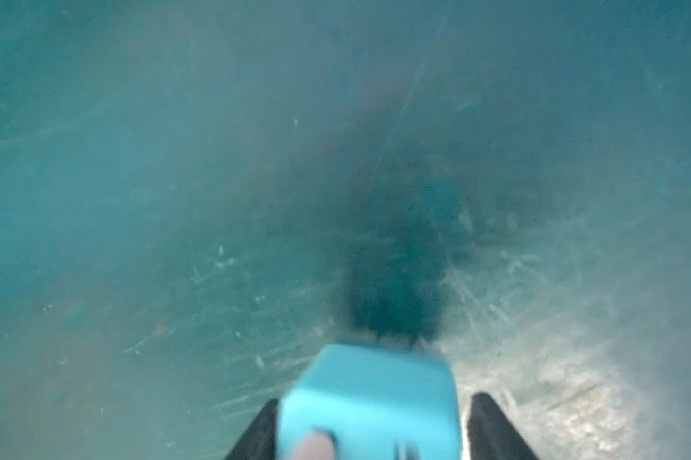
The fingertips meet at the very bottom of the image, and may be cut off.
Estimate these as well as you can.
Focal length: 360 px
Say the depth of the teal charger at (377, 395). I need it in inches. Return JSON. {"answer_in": 3.4}
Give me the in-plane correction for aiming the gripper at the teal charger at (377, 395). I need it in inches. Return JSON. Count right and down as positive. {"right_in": 0.1, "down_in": -0.6}
